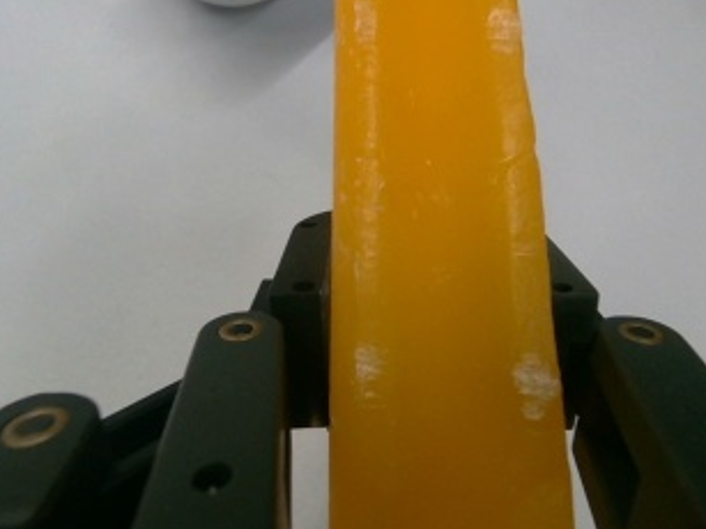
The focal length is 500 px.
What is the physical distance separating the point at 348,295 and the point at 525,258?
0.028 m

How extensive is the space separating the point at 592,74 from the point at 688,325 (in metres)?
0.128

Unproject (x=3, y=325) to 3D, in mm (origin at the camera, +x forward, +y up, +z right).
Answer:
(191, -23, -130)

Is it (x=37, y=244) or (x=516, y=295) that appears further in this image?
(x=37, y=244)

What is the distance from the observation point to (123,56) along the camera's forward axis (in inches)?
9.17

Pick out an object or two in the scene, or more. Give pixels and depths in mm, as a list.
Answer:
- orange bar (442, 277): 76 mm

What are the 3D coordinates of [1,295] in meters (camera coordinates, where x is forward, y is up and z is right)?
(0.195, -0.012, -0.133)

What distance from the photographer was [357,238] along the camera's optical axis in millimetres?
79

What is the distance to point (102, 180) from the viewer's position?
21.2cm

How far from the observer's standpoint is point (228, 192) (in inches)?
8.39

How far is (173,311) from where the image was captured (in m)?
0.196

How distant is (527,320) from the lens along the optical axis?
0.242 feet

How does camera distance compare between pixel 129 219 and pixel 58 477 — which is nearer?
pixel 58 477

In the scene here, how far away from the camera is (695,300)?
0.680ft

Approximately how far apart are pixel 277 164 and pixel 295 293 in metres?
0.144

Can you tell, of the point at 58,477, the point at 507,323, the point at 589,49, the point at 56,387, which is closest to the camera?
the point at 58,477

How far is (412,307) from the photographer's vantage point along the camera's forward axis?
7.5 centimetres

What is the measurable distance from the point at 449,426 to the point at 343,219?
1.39 inches
